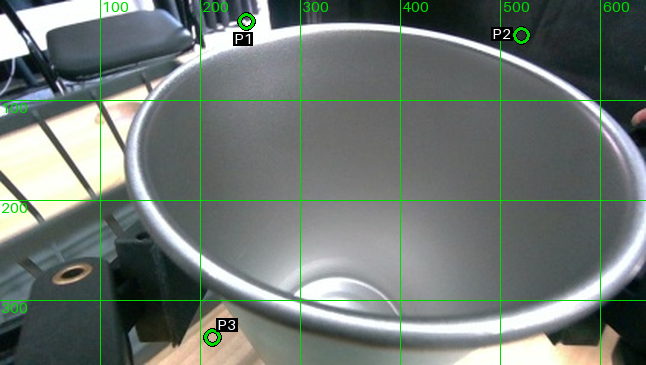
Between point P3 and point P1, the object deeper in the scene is point P1.
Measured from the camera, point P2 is 104.7 centimeters away.
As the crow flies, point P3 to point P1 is 245.7 centimeters.
